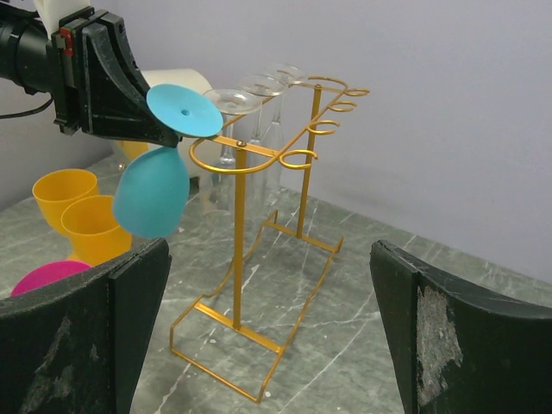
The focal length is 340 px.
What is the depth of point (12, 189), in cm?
70.4
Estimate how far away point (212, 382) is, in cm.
46.2
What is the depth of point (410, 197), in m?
0.752
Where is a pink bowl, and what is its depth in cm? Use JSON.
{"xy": [53, 272], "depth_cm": 38.3}
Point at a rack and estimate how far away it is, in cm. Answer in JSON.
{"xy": [351, 92], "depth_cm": 47.3}
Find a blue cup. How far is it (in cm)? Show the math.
Position in the image: (152, 193)
Endpoints: (121, 180), (185, 201)
Size in pixels = sqrt((185 - 121)**2 + (201 - 180)**2) = 67 px
Real size ~ 7.3 cm
Distance from the camera = focal length * real size / size in pixels = 340 * 7.3 / 67 = 37.0 cm
